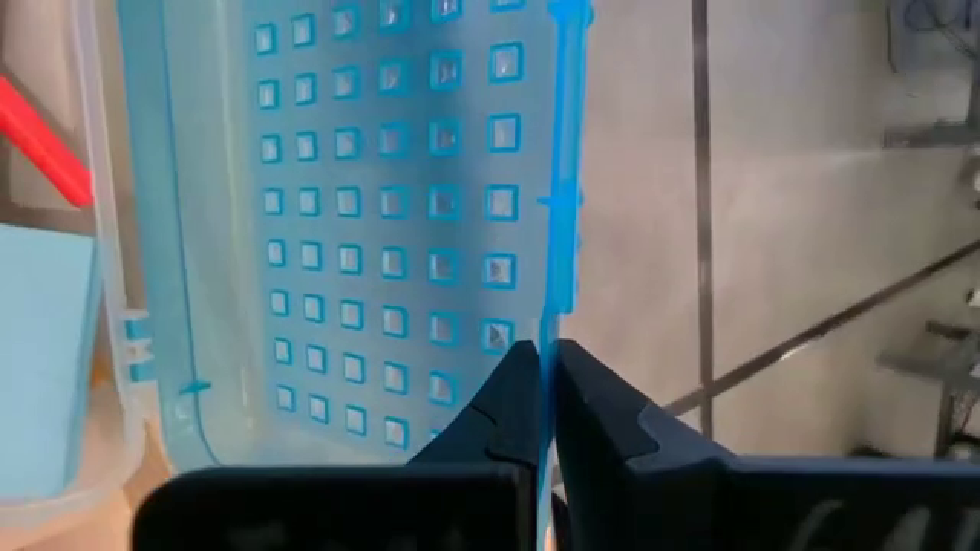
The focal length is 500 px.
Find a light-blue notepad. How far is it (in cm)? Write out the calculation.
Position in the image: (45, 352)
Endpoints: (50, 231), (50, 496)
Span in pixels = 496 - 231 = 265 px
Actual span ≈ 8.5 cm
Depth = focal length · actual span / span in pixels = 500 · 8.5 / 265 = 16.0 cm
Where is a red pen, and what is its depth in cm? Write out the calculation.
Position in the image: (37, 141)
Endpoints: (26, 157), (54, 131)
Span in pixels = √((54 - 26)² + (157 - 131)²) = 38 px
Actual span ≈ 1.1 cm
Depth = focal length · actual span / span in pixels = 500 · 1.1 / 38 = 14.5 cm
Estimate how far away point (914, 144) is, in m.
2.12
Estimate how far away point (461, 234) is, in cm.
13.7
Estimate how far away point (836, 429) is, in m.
2.23
